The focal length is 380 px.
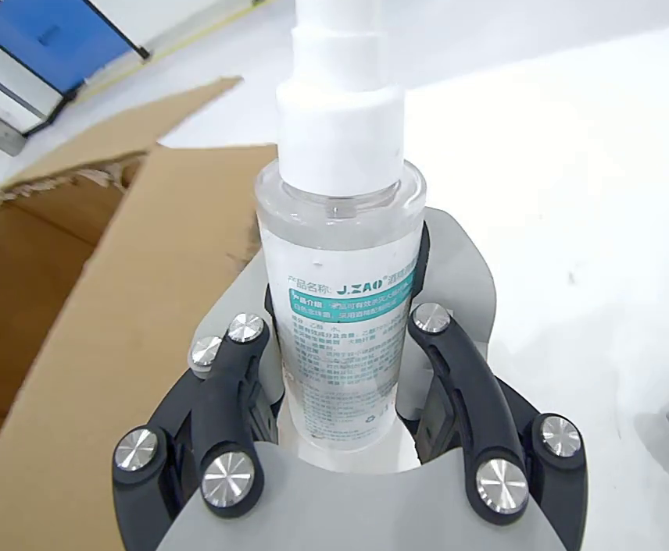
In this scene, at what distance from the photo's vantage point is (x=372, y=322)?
0.09m

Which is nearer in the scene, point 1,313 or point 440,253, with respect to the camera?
point 440,253

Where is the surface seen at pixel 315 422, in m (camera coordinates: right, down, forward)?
(-0.006, 0.042, 0.115)

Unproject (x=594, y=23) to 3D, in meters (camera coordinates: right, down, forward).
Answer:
(0.887, -0.866, 1.068)

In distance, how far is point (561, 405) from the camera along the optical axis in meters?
0.21

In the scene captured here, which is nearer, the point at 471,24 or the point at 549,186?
the point at 549,186

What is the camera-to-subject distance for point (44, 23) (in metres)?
3.26

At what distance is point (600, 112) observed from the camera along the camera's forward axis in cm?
26.7

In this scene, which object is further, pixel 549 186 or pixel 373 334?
pixel 549 186

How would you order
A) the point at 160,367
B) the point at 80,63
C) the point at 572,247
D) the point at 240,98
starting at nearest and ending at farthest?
the point at 160,367 < the point at 572,247 < the point at 240,98 < the point at 80,63

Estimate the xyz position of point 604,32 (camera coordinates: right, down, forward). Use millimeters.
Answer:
(897, -812, 1037)

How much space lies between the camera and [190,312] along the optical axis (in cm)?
18.9

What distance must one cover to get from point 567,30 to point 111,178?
1.50 metres

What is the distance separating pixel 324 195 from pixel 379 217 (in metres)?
0.01

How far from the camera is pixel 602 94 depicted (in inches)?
10.69

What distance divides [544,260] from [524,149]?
10.7cm

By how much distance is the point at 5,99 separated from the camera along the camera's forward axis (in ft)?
12.29

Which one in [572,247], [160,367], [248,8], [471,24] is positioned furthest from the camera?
[248,8]

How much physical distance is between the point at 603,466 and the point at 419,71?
1.57 meters

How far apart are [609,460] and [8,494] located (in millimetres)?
292

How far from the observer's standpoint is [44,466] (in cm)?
18.1

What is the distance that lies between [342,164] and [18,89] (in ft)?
17.09

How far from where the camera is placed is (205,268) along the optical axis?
197 mm
